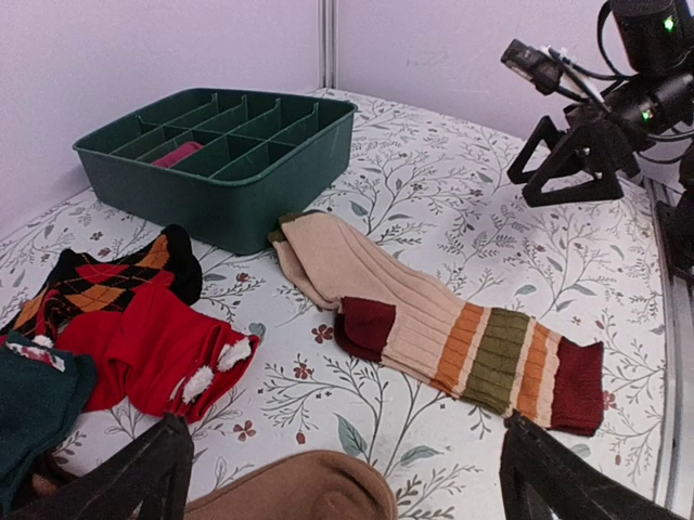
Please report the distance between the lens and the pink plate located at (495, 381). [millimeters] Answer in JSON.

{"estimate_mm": null}

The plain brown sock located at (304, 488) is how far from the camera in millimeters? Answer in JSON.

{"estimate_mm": 174}

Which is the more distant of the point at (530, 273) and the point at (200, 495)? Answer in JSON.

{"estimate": "point at (530, 273)"}

